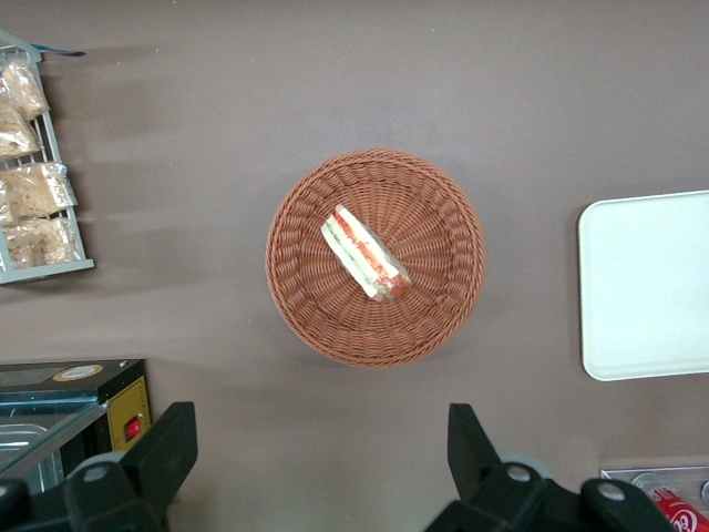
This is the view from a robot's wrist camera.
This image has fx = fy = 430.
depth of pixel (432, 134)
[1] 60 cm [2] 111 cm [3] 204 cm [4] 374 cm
1
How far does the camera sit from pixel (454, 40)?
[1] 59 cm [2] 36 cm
1
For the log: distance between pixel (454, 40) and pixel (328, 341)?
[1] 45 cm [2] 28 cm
1
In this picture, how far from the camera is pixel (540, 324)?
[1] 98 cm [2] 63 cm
2
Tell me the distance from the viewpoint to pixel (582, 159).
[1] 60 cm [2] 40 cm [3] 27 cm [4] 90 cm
1
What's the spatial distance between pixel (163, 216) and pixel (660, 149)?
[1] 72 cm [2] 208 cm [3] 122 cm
1
